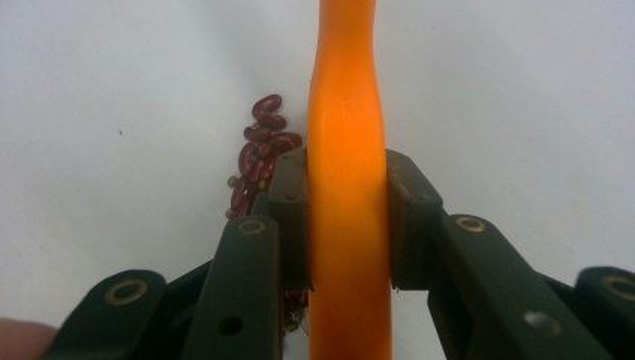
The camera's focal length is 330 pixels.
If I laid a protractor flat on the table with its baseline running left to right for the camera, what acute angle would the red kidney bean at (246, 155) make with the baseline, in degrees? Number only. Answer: 83
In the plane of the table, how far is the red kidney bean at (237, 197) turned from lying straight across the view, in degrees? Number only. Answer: 65
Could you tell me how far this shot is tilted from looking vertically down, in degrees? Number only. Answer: 8
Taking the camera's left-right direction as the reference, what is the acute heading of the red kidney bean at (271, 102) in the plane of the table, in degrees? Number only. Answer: 28
